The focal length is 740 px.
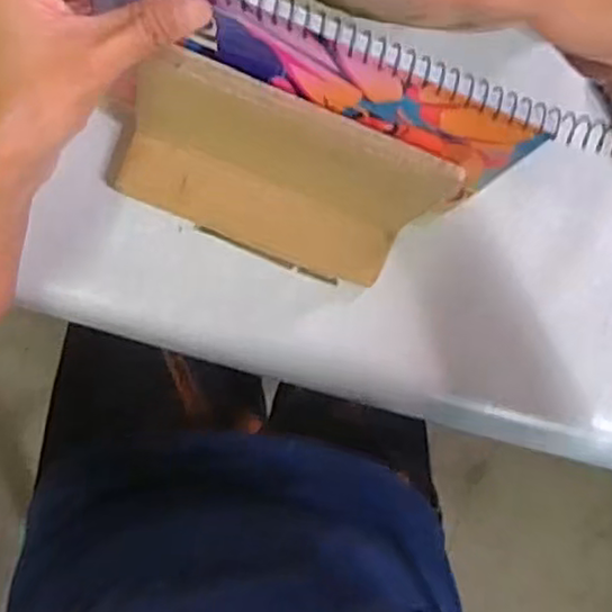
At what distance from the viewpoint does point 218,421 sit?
612 mm

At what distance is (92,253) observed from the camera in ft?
1.342

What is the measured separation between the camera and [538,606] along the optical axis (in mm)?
1389

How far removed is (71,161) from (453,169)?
0.212 m

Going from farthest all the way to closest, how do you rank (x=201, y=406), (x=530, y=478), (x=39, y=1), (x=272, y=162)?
1. (x=530, y=478)
2. (x=201, y=406)
3. (x=272, y=162)
4. (x=39, y=1)

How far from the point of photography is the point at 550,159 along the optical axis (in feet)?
1.550

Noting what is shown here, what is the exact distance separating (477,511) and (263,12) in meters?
1.302

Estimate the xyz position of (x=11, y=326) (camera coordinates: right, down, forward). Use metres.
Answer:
(-0.478, 0.034, 1.188)

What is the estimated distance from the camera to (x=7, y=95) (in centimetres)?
27.2

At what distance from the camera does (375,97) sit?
1.035 ft

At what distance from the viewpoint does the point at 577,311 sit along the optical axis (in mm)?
471

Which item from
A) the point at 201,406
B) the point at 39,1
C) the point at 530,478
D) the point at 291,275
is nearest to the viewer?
the point at 39,1

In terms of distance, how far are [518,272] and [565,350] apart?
5.8 cm

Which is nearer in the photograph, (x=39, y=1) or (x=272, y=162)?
(x=39, y=1)

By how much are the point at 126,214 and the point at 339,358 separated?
0.149 m

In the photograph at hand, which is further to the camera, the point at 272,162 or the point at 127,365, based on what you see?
the point at 127,365

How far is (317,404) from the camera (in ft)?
2.035

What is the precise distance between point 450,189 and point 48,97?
0.178 meters

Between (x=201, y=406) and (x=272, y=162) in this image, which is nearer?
(x=272, y=162)

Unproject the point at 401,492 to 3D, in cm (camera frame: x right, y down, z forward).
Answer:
(7.7, 15.1, 59.9)

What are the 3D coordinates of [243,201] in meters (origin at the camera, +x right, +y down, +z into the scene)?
(-0.036, -0.059, 0.425)

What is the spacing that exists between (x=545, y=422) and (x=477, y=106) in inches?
9.53

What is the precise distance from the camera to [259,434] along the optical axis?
0.610 metres
